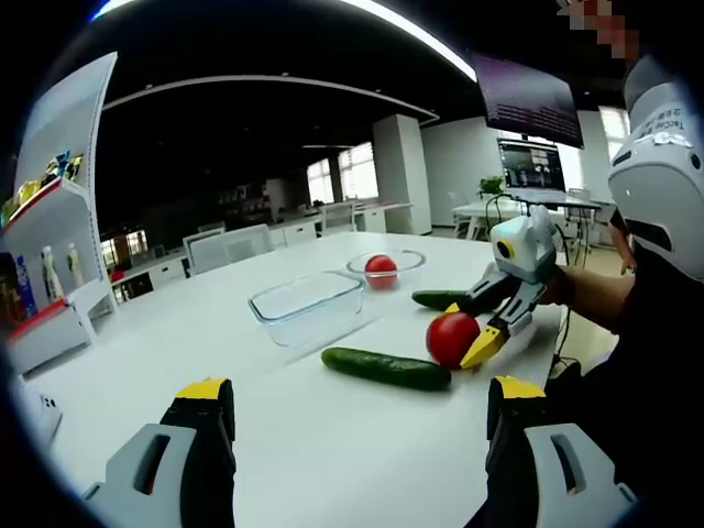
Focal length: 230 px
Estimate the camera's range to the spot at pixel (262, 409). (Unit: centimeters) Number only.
21.3
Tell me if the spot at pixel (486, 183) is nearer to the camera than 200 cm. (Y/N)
N
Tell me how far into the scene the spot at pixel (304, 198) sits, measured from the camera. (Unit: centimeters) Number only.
435.6
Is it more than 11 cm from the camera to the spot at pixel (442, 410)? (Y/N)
Y
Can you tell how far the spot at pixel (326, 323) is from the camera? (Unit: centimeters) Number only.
37.1
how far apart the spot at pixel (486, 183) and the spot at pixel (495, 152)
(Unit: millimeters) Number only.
2057
